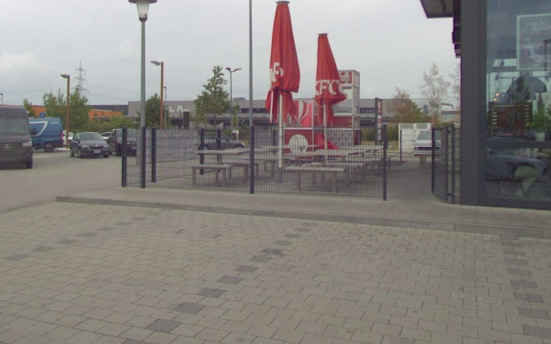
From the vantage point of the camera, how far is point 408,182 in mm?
12586

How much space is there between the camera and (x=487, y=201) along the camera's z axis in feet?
29.0

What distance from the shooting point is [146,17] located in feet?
36.8

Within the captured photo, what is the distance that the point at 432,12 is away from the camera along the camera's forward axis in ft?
74.1

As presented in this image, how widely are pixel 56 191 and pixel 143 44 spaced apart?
148 inches

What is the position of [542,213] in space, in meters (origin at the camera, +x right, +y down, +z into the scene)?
(3.71, 0.54, 7.99)

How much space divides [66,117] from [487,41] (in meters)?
38.8

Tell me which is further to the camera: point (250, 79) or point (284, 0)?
point (250, 79)

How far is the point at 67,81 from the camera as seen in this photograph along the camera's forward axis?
136 feet

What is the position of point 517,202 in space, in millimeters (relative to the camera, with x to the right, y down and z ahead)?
(3712, 438, 8746)

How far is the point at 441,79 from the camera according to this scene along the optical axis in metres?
62.4

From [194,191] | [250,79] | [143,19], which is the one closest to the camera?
[194,191]

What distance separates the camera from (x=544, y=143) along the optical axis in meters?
8.53

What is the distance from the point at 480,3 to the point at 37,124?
116 feet

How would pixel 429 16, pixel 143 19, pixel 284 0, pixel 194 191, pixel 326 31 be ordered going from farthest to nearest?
pixel 429 16
pixel 326 31
pixel 284 0
pixel 143 19
pixel 194 191

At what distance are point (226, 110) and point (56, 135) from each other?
1277 cm

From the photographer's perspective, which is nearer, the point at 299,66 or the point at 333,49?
the point at 299,66

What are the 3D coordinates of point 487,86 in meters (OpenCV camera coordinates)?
(3.36, -1.35, 8.79)

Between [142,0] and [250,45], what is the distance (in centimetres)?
681

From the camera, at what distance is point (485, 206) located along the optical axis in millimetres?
8576

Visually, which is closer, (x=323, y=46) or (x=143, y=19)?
(x=143, y=19)

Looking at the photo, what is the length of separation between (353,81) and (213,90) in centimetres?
1830

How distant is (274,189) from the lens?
10.9 meters
